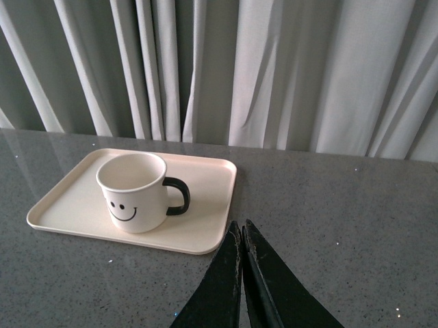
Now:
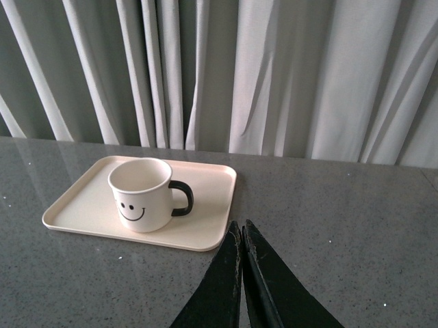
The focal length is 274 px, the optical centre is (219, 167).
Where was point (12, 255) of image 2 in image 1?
out of view
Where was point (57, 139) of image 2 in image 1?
[47, 130]
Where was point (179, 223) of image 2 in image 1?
[175, 223]
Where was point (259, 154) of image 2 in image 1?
[261, 146]
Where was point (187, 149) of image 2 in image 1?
[185, 141]
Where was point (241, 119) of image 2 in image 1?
[242, 110]
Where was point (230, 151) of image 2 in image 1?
[230, 143]
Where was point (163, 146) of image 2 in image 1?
[159, 138]
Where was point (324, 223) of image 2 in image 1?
[331, 223]
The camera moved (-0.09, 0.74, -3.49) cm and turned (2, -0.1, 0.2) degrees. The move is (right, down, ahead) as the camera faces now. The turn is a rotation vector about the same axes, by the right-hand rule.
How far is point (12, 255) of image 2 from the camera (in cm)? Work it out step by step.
Match in image 1: out of view, so can't triangulate
Depth ≈ 39.2 cm
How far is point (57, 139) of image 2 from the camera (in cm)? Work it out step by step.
Match in image 1: (47, 130)
Lens distortion: small
Corrected for the turn = (47, 130) rotated by (-2, 0.1, -0.2) degrees = (48, 140)
Shift in x = 48 - 57 = -9 px, too small to triangulate
Depth ≈ 72.4 cm
